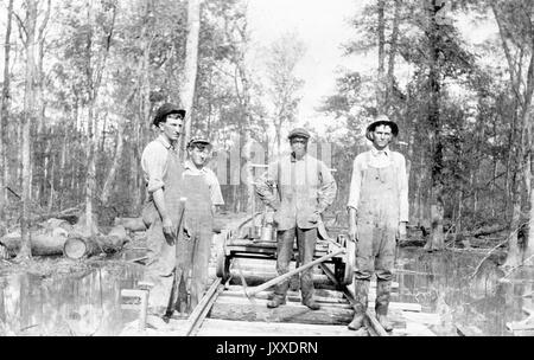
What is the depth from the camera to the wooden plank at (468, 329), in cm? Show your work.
Edges: (455, 328), (483, 333)
Physical size parallel to the image plane ≈ 26.5 cm
Size in the image = √((483 − 455)² + (333 − 328)²) = 28 px
Focal length ≈ 570 px
Depth = focal length × physical size / size in the image = 570 × 26.5 / 28 = 539.5 cm
